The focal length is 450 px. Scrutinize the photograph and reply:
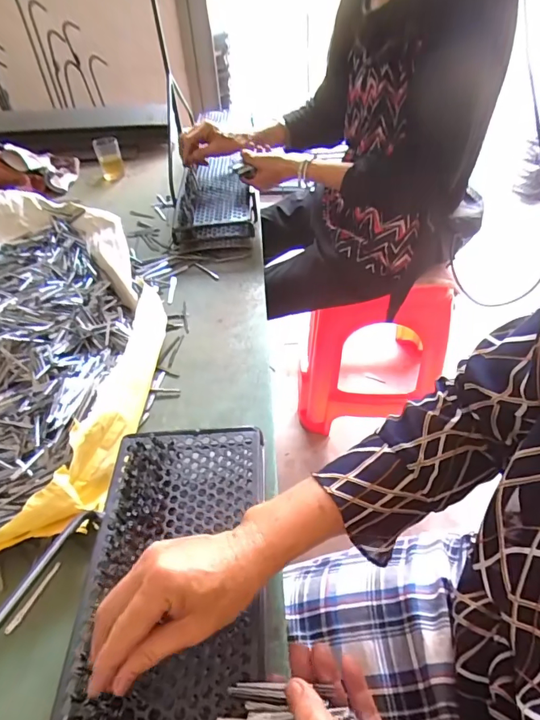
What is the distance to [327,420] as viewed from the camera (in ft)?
4.117

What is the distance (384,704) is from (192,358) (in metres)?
0.449

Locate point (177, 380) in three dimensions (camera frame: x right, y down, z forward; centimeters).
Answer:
(-12.9, 2.9, 61.7)

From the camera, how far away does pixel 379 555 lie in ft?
1.248

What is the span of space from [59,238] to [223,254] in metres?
0.355

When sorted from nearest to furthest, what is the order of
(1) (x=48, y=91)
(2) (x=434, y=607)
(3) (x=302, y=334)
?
(2) (x=434, y=607)
(3) (x=302, y=334)
(1) (x=48, y=91)

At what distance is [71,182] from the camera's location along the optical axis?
117.2cm

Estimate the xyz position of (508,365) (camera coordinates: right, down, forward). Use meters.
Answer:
(0.164, 0.004, 0.307)

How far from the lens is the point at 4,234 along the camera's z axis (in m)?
0.906

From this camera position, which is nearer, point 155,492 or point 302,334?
point 155,492

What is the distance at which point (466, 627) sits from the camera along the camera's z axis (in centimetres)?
35.8

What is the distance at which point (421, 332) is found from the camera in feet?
3.628

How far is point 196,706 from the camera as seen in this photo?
0.308m

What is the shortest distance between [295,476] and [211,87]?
2.072 m

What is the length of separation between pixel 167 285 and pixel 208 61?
2089 mm

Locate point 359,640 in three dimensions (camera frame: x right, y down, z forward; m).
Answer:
(0.083, 0.260, 0.414)

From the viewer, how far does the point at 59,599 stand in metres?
0.429

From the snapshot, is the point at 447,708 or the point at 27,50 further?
the point at 27,50

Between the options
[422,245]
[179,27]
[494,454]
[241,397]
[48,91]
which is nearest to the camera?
[494,454]

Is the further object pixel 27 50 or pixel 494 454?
pixel 27 50

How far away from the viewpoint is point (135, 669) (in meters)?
0.283

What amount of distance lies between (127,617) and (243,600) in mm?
74

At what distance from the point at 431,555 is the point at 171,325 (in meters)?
0.485
